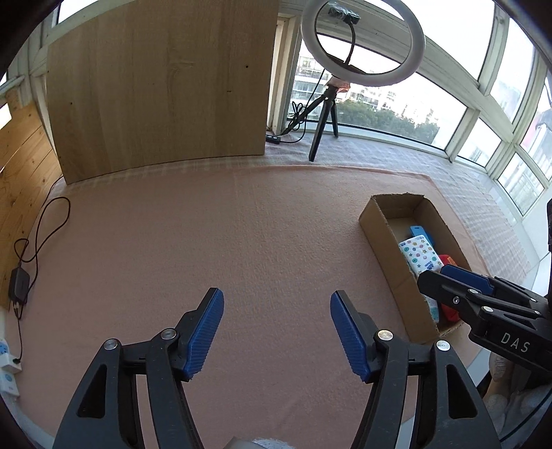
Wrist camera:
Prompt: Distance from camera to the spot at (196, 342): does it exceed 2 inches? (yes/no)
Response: yes

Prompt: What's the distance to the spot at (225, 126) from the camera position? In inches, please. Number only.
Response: 15.7

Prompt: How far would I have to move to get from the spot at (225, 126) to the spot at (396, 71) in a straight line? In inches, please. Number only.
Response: 15.3

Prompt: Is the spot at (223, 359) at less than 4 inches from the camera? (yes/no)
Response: no

